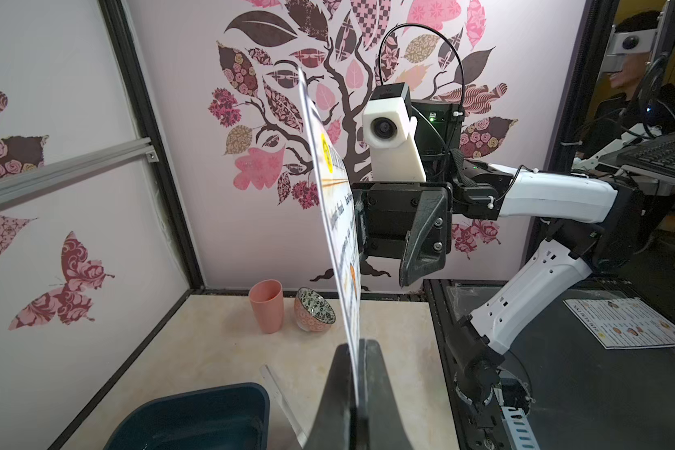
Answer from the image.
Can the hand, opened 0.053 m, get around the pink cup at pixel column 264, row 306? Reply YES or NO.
NO.
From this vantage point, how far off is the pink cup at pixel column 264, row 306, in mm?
Approximately 636 mm.
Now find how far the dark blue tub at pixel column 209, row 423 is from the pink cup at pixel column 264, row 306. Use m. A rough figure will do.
Approximately 0.21 m.
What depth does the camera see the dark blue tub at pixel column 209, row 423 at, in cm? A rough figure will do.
Approximately 50 cm.
